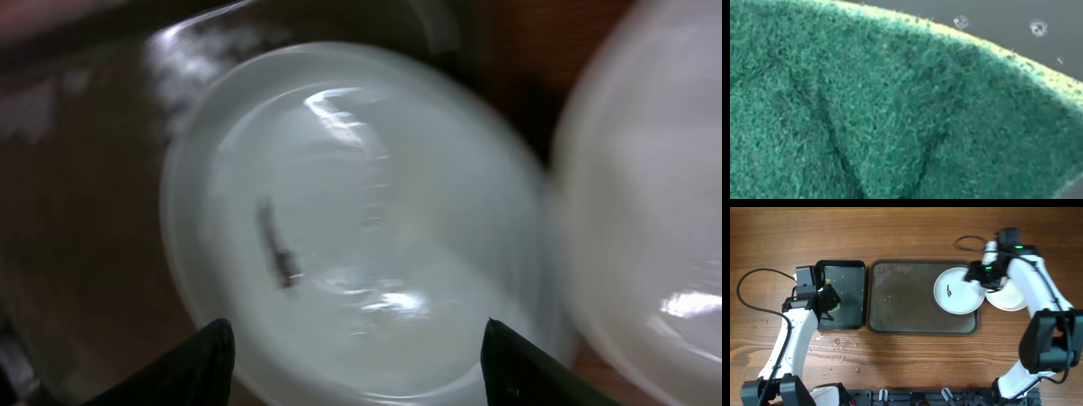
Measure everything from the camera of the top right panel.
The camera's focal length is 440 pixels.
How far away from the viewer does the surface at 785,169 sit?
It's 0.072 m away.

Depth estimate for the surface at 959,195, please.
Somewhere near 0.071 m.

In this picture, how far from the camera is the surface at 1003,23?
Somewhere near 0.204 m.

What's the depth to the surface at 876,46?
The surface at 876,46 sits about 0.071 m away.

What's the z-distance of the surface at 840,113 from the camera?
The surface at 840,113 sits about 0.074 m away.

